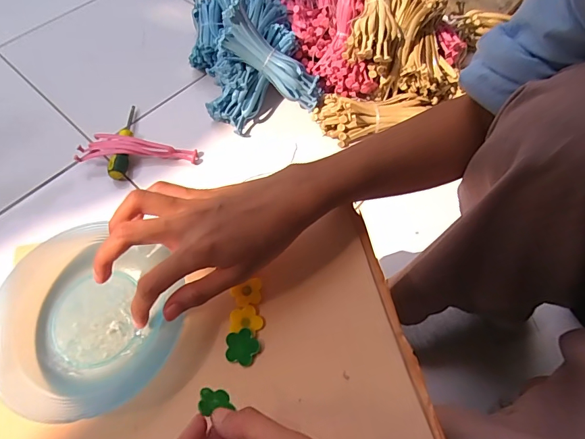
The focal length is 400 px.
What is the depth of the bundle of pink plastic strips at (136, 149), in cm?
67.3
